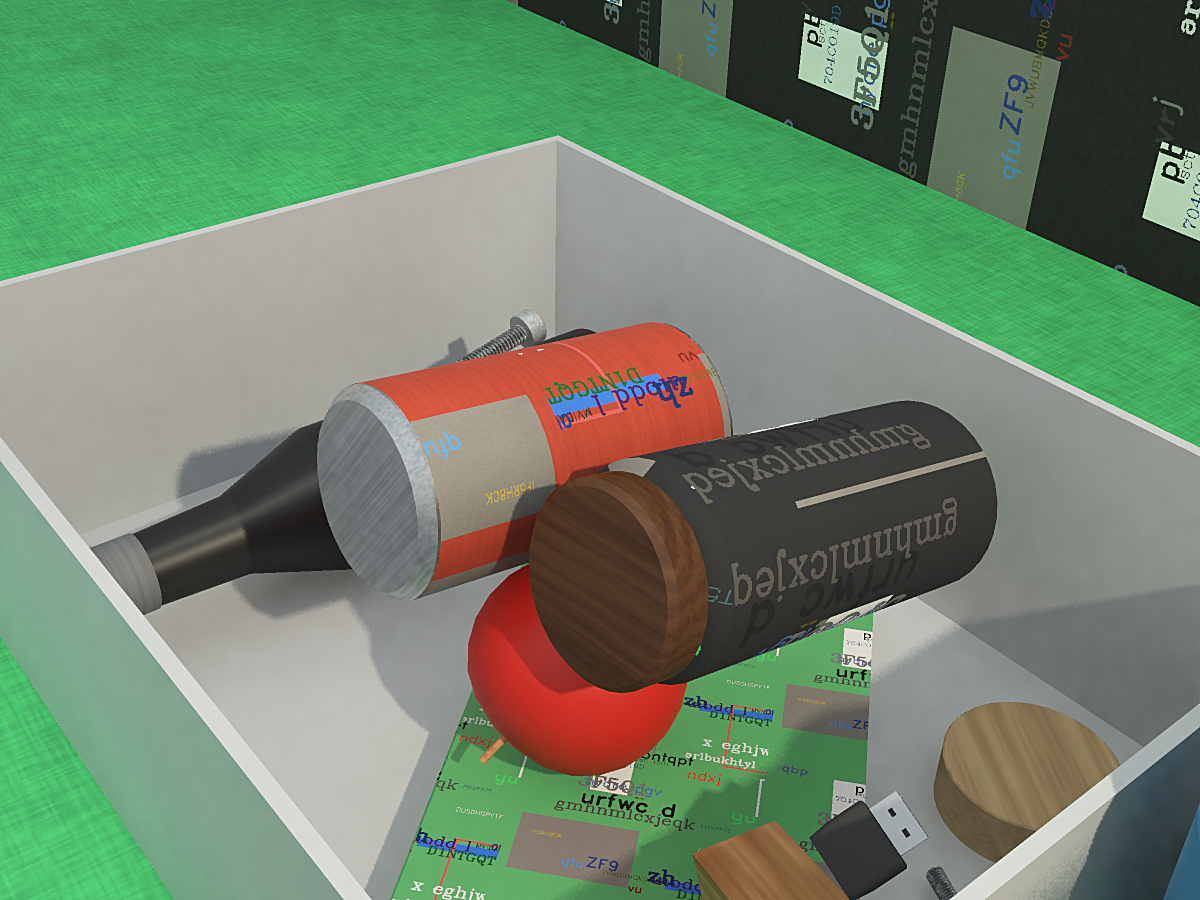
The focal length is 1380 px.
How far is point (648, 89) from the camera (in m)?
1.067
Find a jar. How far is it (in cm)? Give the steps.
Pixel: (756, 541)
Edges: (725, 437), (800, 639)
Size in the image = √((800 - 725)² + (639 - 437)²) = 215 px
True size ≈ 6.1 cm
Distance = focal length × true size / size in the image = 1380 × 6.1 / 215 = 39.2 cm
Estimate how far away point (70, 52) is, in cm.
110.5
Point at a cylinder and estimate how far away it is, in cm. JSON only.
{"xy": [1014, 773], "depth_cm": 44.8}
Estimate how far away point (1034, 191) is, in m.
0.849
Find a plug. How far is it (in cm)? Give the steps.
Pixel: (868, 844)
Edges: (830, 869), (913, 814)
Size in the image = √((913 - 830)² + (869 - 814)²) = 100 px
True size ≈ 2.6 cm
Distance = focal length × true size / size in the image = 1380 × 2.6 / 100 = 35.9 cm
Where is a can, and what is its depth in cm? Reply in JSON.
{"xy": [499, 448], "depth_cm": 39.5}
